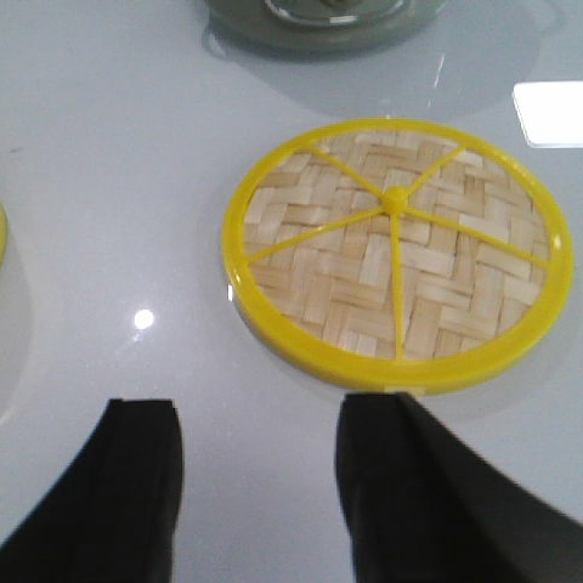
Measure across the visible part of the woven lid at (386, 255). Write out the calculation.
Actual size ≈ 21.2 cm
Opposite edges: (224, 255), (571, 255)
Apparent size = 571 - 224 = 347 px
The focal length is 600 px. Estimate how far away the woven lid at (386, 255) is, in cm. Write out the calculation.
Depth = focal length · actual size / apparent size = 600 · 21.2 / 347 = 36.7 cm
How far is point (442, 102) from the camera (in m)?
0.480
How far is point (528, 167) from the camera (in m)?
0.434
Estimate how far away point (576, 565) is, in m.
0.064
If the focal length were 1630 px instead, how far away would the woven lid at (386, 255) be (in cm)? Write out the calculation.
Depth = focal length · actual size / apparent size = 1630 · 21.2 / 347 = 99.6 cm
